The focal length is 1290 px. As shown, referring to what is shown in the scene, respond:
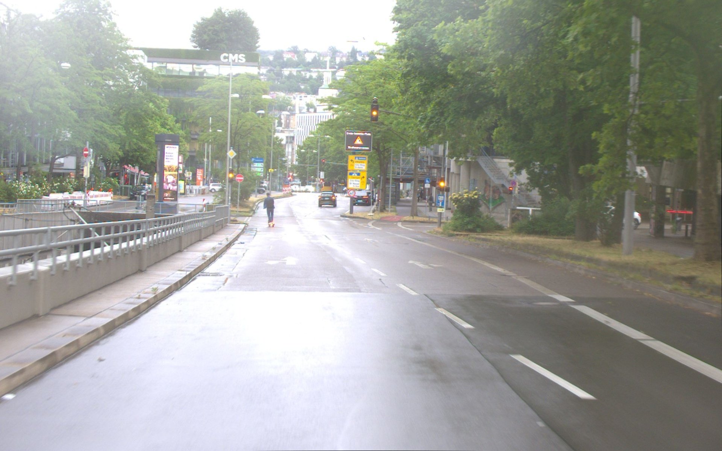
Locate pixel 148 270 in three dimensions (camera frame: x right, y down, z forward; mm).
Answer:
(-4000, 939, 24517)

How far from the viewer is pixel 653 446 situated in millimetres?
8422

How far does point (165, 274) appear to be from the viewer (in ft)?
78.4

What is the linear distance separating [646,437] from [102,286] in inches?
470

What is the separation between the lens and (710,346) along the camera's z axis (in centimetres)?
1485

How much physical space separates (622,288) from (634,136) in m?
7.32

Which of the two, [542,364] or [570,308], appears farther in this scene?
[570,308]

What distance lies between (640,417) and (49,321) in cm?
760

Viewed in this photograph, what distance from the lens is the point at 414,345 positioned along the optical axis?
14145 mm

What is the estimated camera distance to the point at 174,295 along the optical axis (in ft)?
66.5

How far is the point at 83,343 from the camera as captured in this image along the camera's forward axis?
41.8ft

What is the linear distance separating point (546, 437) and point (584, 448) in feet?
1.46

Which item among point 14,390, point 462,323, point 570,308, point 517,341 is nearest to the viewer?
point 14,390

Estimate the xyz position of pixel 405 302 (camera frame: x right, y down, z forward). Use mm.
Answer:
(742, 1267, 20202)

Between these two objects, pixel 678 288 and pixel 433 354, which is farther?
pixel 678 288

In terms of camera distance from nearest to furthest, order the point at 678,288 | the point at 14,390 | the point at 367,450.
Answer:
the point at 367,450, the point at 14,390, the point at 678,288

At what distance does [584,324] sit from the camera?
1700 cm

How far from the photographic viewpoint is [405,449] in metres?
8.07

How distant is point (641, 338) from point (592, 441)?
7.05m

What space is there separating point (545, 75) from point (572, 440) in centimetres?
2994

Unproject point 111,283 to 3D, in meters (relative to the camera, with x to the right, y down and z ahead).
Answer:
(-3.81, 0.96, 19.87)

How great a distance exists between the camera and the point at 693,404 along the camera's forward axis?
1013 cm

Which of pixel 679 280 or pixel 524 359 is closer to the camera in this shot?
pixel 524 359
